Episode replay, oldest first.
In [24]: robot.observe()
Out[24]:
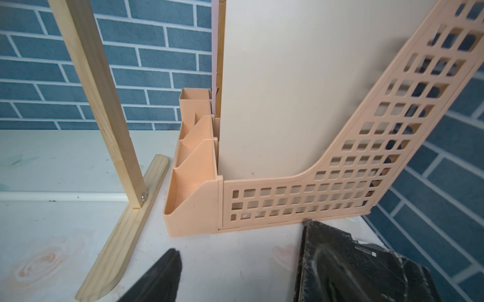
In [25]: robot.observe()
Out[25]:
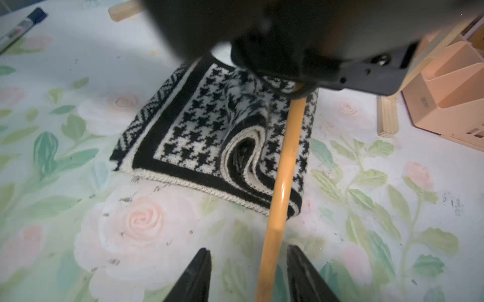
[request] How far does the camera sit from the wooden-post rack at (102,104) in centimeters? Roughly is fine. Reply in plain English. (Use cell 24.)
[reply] The depth is 17 centimeters.
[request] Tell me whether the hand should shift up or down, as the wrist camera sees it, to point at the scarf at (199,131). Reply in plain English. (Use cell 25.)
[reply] Up, in its own frame.
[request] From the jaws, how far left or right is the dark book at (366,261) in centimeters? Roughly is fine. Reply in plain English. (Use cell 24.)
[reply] Roughly 15 centimeters to the right.
